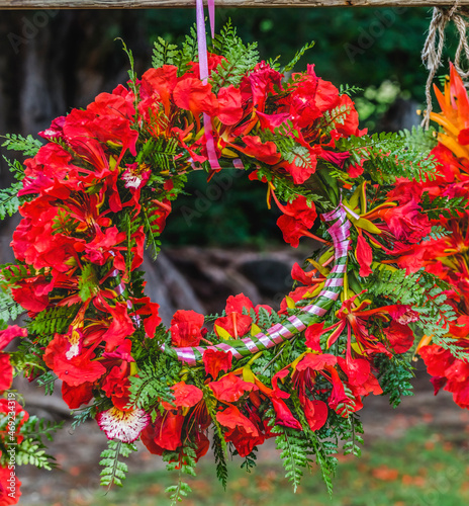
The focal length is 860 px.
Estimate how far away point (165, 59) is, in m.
0.821
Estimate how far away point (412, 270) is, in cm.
81.1
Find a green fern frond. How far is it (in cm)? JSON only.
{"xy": [390, 156], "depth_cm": 82.1}
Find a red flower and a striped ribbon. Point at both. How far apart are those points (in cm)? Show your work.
Red flower: at (71, 365), depth ≈ 77.3 cm
Striped ribbon: at (291, 321), depth ≈ 82.9 cm
Difference across the image ≈ 20.5 cm
Depth difference = 82.9 − 77.3 = 5.6 cm
Straight-line distance = √(difference across the image² + depth difference²) = √(20.5² + 5.6²) = 21.3 cm
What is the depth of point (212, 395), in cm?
81.0
